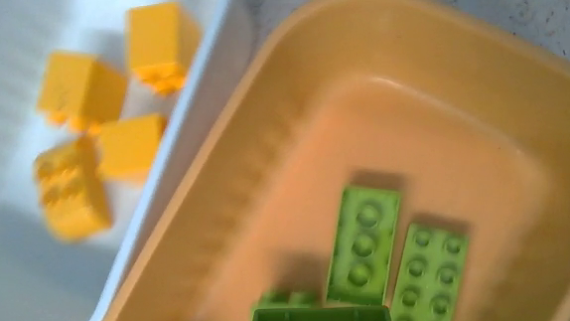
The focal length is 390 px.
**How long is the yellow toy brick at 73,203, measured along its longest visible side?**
59 mm

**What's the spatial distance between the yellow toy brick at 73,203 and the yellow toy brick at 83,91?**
66 mm

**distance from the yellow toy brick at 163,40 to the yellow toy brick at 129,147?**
63 mm

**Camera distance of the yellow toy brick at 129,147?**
215 mm

